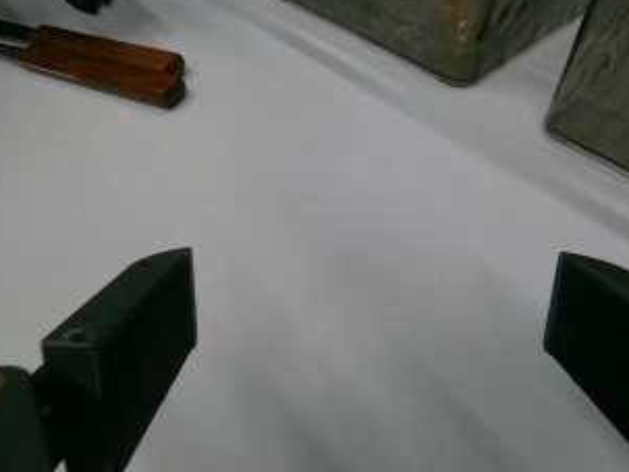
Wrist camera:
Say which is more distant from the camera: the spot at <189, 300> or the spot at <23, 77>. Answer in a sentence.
The spot at <23, 77> is the farther one.
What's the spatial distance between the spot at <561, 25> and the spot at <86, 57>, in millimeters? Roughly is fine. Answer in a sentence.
I get 250 mm.
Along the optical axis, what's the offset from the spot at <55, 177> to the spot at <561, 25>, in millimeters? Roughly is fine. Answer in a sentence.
The spot at <561, 25> is farther by 49 mm.
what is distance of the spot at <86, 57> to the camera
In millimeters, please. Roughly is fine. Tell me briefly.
230 mm, roughly.
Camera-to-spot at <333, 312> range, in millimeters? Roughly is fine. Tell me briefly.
Close to 142 mm.
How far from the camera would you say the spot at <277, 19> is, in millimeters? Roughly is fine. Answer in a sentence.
It's about 265 mm away.
